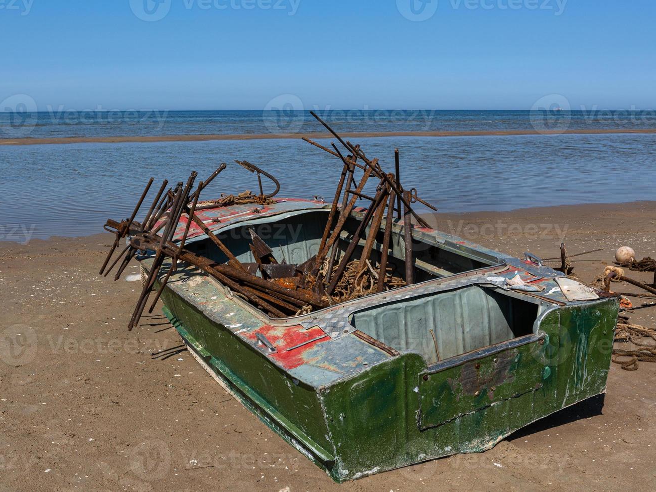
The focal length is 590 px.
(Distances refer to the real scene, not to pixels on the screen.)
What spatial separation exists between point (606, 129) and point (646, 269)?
43.2 meters

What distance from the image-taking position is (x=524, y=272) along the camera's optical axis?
4989 mm

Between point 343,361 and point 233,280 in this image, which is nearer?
point 343,361

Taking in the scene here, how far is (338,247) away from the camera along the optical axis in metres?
7.55

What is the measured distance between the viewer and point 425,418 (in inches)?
148

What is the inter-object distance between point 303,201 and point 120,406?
373cm

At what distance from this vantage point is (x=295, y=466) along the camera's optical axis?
420 centimetres

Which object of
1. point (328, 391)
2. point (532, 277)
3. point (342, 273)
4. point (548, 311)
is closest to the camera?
point (328, 391)

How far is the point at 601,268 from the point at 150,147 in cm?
2603

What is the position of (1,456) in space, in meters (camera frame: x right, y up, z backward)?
(-2.48, -1.59, -4.42)

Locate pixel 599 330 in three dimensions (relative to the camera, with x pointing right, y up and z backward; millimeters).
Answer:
(1977, -616, -4323)

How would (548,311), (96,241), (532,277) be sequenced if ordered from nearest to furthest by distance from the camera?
1. (548,311)
2. (532,277)
3. (96,241)

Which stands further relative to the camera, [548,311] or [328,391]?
[548,311]

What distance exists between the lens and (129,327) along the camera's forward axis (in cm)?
530

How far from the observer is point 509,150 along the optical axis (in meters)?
28.4

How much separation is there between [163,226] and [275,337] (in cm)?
349

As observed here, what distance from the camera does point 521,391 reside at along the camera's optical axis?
4.09 meters

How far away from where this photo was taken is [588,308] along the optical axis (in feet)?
13.9

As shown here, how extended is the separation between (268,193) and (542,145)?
67.9ft

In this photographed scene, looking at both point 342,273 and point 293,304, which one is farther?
point 342,273

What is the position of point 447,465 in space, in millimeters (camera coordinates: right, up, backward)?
(820, -1498, -4042)

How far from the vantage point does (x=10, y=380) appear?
5.66 meters

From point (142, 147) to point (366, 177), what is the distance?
26114 mm
